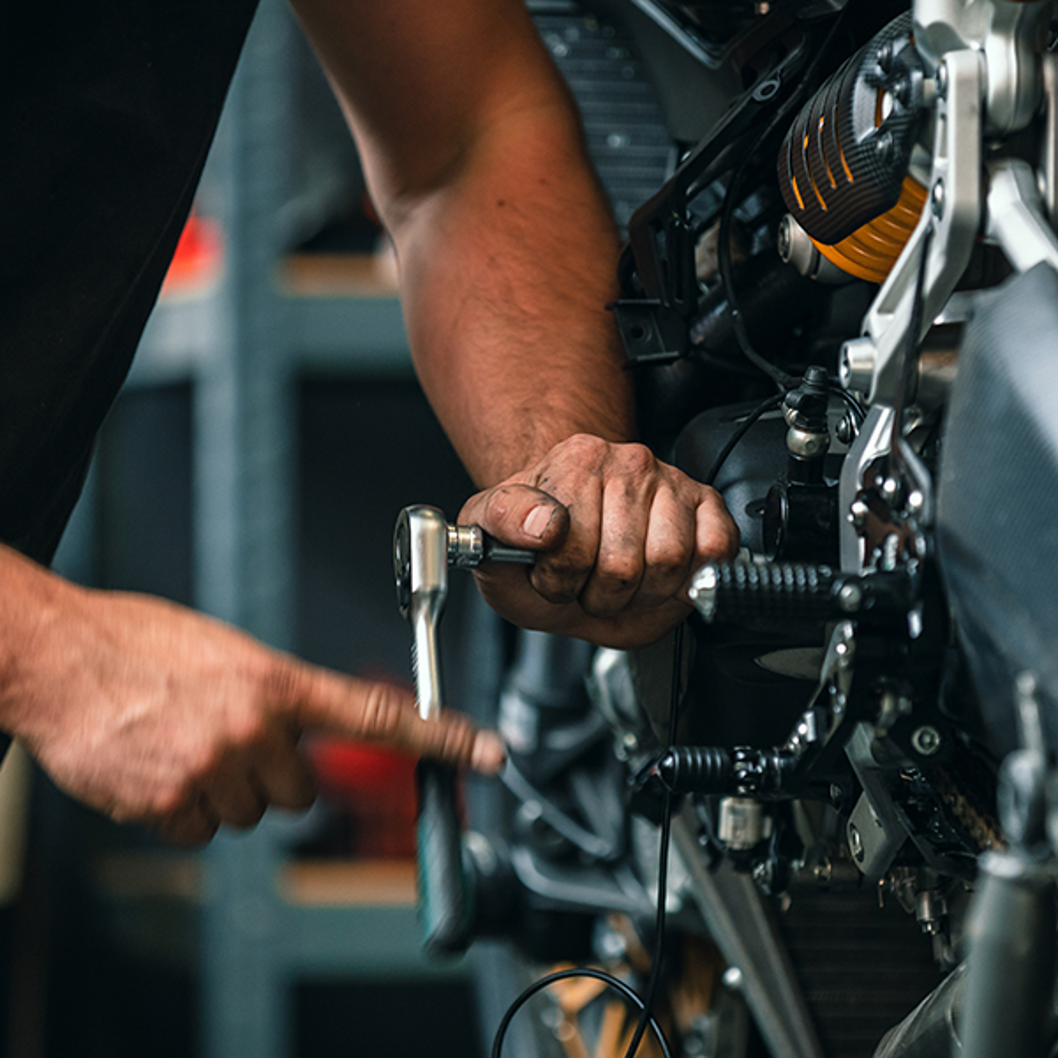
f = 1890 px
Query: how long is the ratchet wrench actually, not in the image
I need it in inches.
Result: 7.5 in
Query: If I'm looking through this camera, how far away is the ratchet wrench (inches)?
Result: 30.9 in
